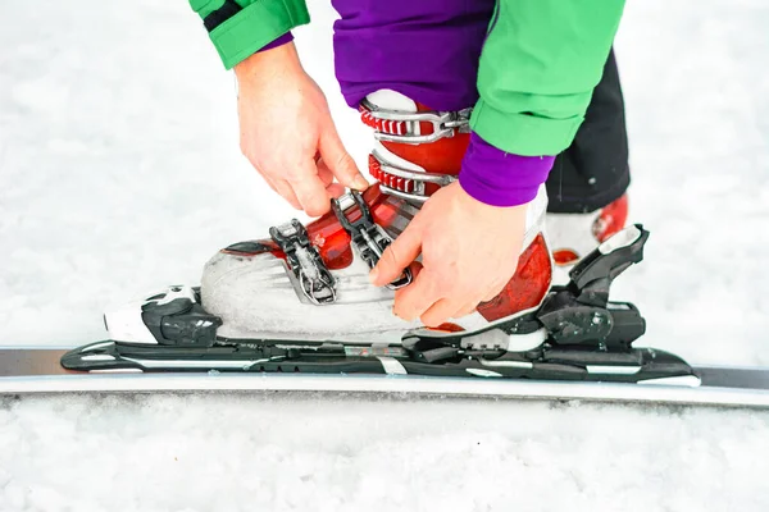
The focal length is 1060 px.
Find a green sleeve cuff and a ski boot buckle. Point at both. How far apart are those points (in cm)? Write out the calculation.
Green sleeve cuff: pixel (523, 131), depth: about 88.5 cm
Ski boot buckle: pixel (367, 236), depth: about 110.5 cm
Difference in the image plane: about 15.8 cm
Depth difference = 110.5 - 88.5 = 22.0 cm
Total distance = sqrt(difference in the image plane^2 + depth difference^2) = sqrt(15.8^2 + 22.0^2) = 27.1 cm
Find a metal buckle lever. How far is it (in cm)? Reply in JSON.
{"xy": [422, 117], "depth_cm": 102.6}
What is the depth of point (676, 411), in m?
1.150
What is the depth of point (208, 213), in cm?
144.3
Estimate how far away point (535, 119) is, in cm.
88.4
